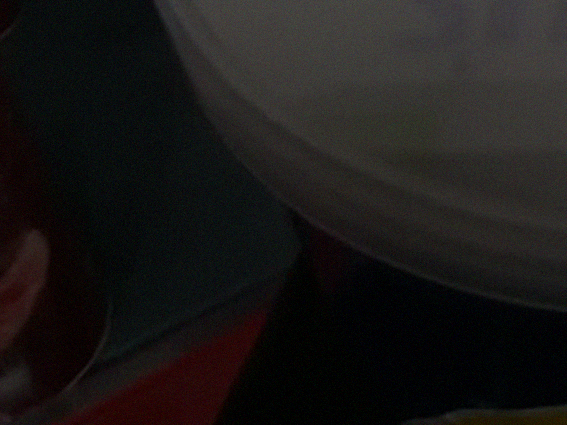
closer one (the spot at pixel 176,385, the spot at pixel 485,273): The spot at pixel 485,273.
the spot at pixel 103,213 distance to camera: 31.6 cm.
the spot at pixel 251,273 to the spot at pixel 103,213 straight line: 5.8 cm.
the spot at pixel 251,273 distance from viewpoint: 29.2 cm.
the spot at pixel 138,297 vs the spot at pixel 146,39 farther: The spot at pixel 146,39.
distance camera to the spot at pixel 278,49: 5.7 cm.
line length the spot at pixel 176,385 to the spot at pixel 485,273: 23.2 cm.
